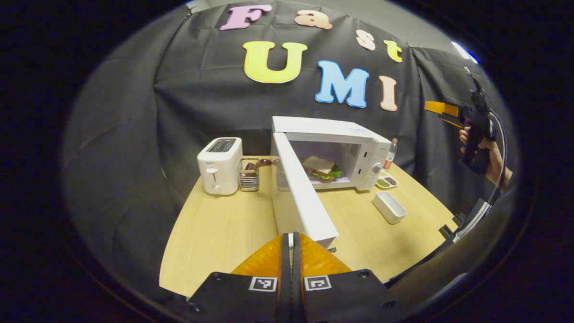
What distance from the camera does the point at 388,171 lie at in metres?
0.791

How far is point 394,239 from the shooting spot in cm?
35.6

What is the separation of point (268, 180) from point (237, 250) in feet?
1.256

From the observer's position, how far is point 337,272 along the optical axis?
0.069 m

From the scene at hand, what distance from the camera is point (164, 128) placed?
636 millimetres

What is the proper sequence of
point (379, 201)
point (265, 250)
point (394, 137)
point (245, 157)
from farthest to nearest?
point (394, 137), point (245, 157), point (379, 201), point (265, 250)

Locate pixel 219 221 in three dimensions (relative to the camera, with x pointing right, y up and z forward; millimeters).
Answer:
(-215, -216, 418)

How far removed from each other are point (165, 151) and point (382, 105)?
1.458 meters

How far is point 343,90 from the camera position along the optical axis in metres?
0.797

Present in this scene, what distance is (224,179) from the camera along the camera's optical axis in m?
0.502

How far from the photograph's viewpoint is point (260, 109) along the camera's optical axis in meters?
0.759

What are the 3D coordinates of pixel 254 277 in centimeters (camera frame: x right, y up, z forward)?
(-1.9, -7.5, 6.1)

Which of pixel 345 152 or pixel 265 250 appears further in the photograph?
pixel 345 152

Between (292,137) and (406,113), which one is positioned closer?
(292,137)

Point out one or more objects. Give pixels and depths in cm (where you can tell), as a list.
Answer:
- toaster [219, 165]: 47.3 cm
- table [211, 230]: 38.0 cm
- microwave [335, 151]: 69.7 cm
- door [301, 192]
- white tray [389, 207]: 45.0 cm
- sandwich [322, 168]: 62.5 cm

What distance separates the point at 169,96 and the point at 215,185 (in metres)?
0.629

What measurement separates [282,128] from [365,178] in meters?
0.401

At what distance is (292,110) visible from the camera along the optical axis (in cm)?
80.4
